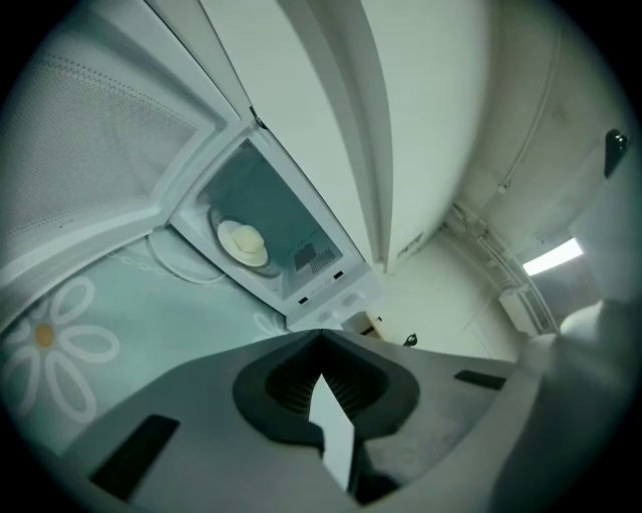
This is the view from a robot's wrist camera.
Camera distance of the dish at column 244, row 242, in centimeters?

31.1 cm

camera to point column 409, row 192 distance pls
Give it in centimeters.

102.9 cm

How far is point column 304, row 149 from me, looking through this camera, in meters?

0.585 m

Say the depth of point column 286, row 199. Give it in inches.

19.0 in

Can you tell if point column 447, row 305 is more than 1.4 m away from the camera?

yes

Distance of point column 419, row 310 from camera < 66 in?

no

